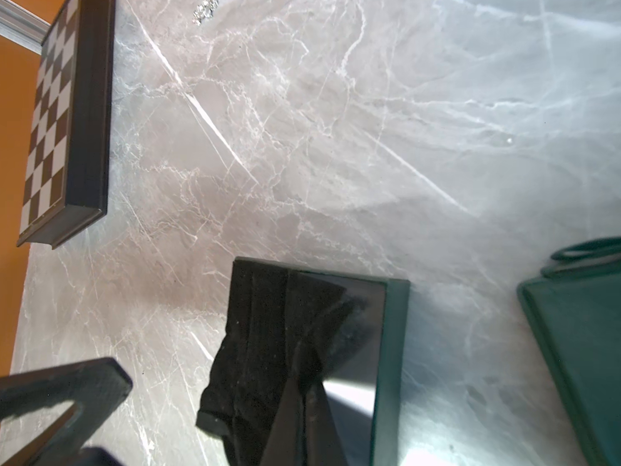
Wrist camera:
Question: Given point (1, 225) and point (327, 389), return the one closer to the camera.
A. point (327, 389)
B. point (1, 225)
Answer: A. point (327, 389)

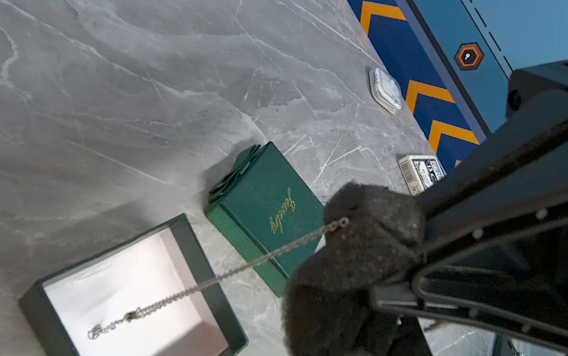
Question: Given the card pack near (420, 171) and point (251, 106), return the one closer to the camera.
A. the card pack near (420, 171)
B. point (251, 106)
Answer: B. point (251, 106)

